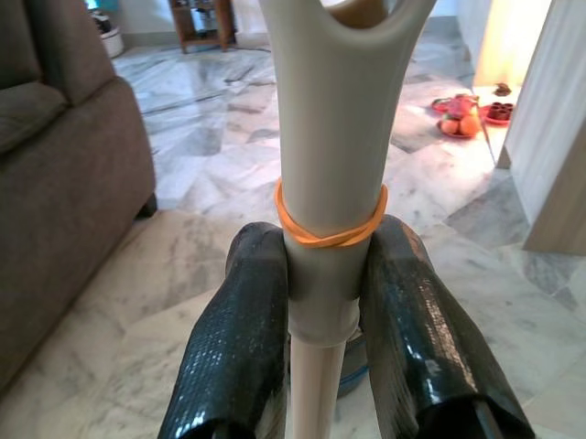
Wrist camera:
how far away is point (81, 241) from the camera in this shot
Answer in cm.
91.2 cm.

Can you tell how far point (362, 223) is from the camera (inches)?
2.9 in.

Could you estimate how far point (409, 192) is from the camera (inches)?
48.5 in.

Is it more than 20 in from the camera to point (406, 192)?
Yes.

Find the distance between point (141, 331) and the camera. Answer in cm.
93.8 cm.

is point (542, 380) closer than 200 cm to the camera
Yes.

